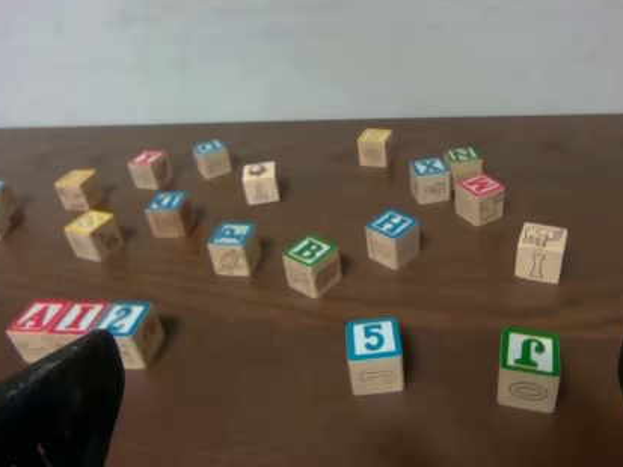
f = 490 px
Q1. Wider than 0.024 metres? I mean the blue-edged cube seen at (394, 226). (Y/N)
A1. Y

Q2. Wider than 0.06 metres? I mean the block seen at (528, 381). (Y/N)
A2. N

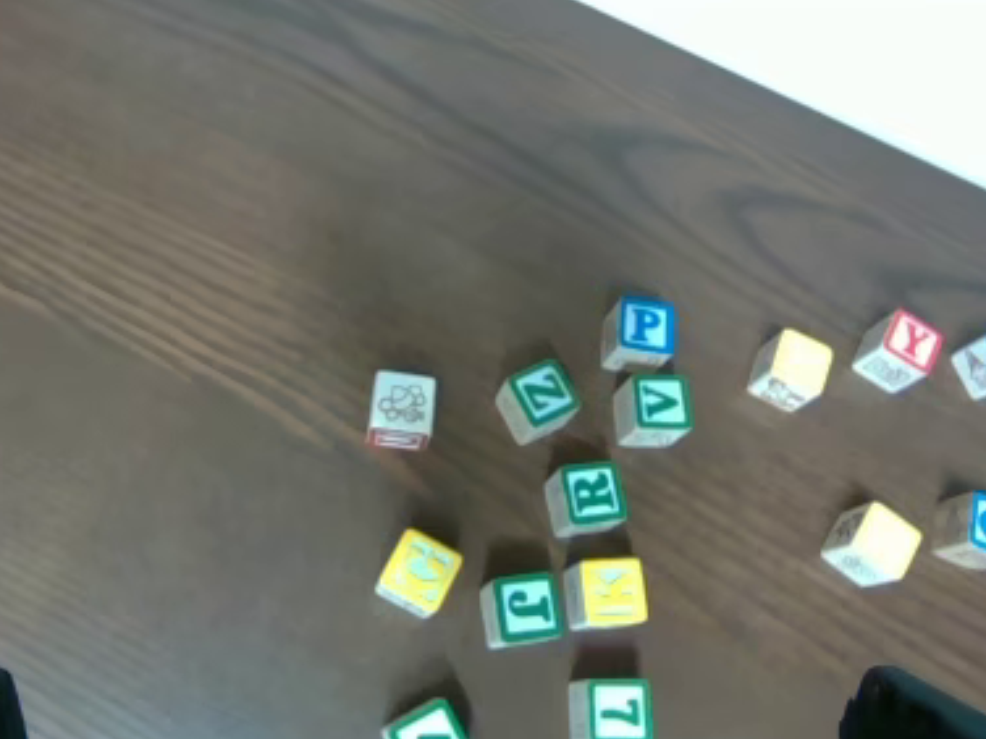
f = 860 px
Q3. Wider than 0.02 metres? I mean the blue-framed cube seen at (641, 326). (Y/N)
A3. Y

